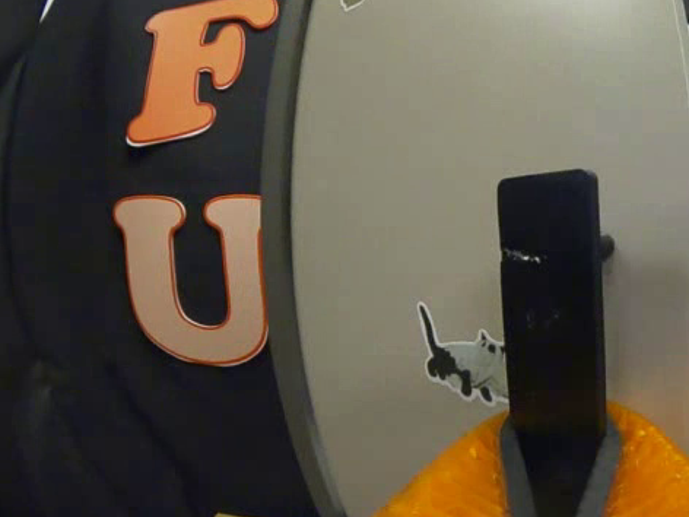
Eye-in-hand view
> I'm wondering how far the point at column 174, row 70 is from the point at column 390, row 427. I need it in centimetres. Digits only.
21.8
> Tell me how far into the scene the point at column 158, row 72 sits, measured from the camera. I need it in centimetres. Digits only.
22.4
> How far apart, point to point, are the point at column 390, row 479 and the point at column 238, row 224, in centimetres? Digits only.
14.3
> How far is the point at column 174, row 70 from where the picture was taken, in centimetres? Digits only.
22.5
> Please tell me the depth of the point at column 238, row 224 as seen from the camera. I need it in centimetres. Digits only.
22.2
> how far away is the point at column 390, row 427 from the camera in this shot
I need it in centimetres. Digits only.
17.5
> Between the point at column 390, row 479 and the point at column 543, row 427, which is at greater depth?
point at column 390, row 479
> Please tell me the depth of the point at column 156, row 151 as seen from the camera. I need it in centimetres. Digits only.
22.3
